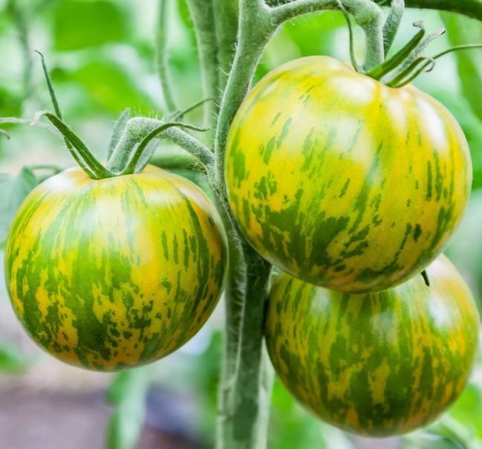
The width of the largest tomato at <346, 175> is 2.2 inches.
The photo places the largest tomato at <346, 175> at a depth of 9.6 inches.
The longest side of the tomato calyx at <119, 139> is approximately 2.1 inches.
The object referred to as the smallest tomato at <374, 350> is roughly 2.3 inches long.
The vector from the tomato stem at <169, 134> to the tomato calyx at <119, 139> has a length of 1.1 inches.
